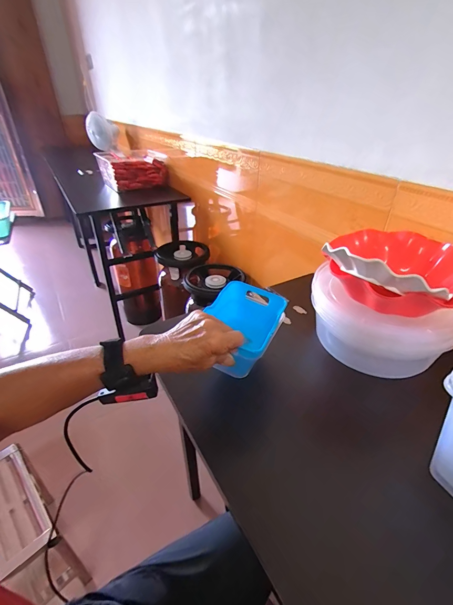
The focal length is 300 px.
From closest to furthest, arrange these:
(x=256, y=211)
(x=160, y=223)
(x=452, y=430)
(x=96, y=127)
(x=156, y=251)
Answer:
(x=452, y=430)
(x=156, y=251)
(x=256, y=211)
(x=96, y=127)
(x=160, y=223)

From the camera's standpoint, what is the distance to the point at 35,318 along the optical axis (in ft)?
6.462

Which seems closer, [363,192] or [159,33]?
[363,192]

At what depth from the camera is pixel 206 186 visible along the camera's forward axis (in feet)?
5.229

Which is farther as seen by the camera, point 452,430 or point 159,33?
point 159,33

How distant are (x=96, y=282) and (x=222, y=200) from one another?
1106mm

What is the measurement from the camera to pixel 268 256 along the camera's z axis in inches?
41.38

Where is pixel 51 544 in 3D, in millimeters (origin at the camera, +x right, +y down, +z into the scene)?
(-391, 540, 678)

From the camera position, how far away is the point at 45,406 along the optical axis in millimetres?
333

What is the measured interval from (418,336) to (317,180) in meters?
0.472

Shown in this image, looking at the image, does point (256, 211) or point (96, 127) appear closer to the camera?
point (256, 211)

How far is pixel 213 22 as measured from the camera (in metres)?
0.955

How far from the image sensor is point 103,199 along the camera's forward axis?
1.530 metres

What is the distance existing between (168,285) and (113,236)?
1.464 feet

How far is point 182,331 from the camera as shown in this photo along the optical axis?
383 millimetres

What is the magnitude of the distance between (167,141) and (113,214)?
1.437 ft

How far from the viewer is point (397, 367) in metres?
0.480

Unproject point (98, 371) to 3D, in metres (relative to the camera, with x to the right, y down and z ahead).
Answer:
(-0.145, 0.077, 0.342)

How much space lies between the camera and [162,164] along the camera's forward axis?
150.9cm

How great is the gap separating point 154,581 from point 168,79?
1914mm

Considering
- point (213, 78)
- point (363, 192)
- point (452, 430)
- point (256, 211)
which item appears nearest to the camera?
point (452, 430)

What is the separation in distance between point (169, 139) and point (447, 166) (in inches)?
49.74

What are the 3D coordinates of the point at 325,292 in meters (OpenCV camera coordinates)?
(0.177, -0.018, 0.545)
